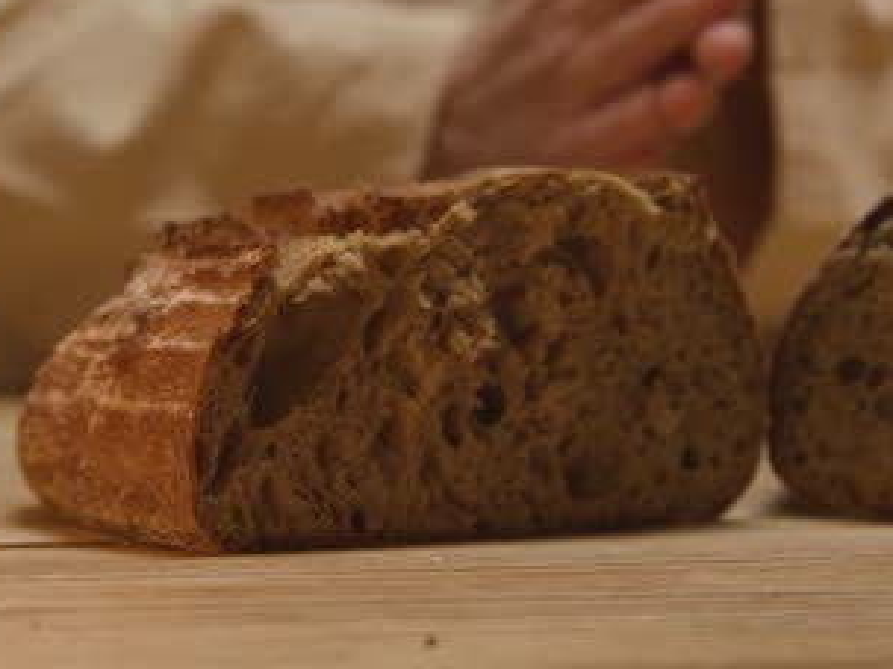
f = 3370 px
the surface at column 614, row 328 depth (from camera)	79 centimeters
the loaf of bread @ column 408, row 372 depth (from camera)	76 centimeters
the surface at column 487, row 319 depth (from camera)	77 centimeters
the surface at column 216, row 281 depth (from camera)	75 centimeters
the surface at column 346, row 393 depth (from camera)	75 centimeters
